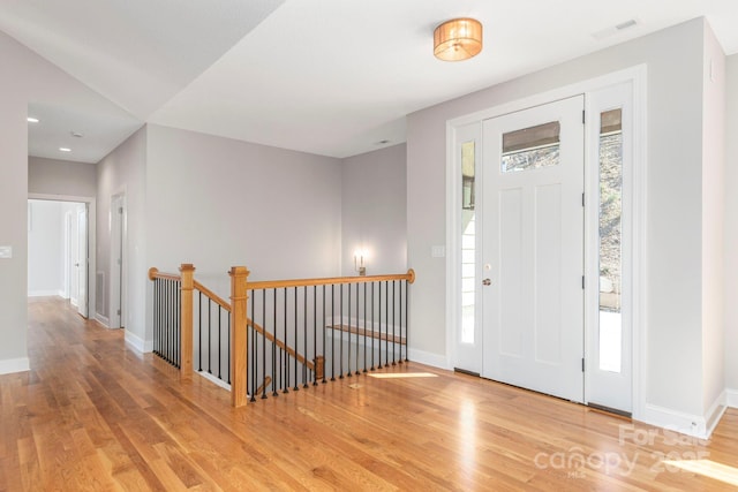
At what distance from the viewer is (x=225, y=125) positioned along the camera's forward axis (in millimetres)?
5051

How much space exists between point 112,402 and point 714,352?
171 inches

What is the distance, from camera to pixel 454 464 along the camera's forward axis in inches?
91.9

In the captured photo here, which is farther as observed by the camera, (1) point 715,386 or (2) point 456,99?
(2) point 456,99

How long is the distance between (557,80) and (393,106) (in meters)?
1.57

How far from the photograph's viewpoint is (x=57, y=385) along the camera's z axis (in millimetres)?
3684

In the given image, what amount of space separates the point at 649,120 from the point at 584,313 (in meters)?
1.42

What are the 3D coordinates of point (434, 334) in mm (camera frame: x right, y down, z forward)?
(646, 881, 4305)

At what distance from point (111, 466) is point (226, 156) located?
409 centimetres

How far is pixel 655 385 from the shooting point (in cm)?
289

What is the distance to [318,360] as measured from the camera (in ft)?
18.5

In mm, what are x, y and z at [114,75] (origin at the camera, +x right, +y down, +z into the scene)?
(-2441, -1639, 4168)

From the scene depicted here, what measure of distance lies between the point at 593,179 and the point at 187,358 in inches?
146

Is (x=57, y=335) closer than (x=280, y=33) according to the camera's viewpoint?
No

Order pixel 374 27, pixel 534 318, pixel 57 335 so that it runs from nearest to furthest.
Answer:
pixel 374 27 < pixel 534 318 < pixel 57 335

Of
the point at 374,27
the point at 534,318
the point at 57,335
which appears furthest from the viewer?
the point at 57,335

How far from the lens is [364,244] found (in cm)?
647

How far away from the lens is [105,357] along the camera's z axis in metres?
4.64

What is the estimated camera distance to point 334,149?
627 cm

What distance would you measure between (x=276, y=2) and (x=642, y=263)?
2.89 metres

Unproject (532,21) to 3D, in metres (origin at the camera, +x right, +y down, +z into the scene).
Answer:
(1.04, -1.44, 2.77)

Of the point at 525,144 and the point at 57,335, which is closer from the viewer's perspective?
the point at 525,144

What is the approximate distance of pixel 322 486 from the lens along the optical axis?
2119 millimetres
